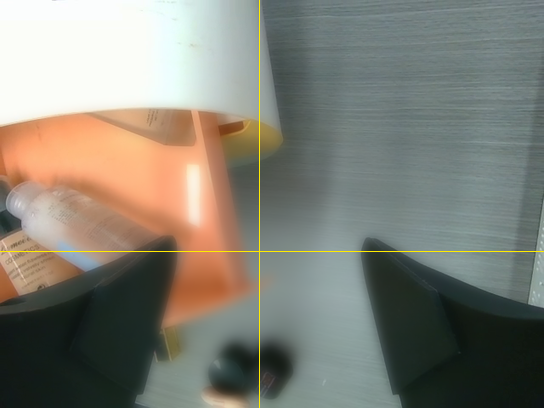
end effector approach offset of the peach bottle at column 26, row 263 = 0.026 meters
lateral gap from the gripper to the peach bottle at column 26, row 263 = 0.160 meters to the left
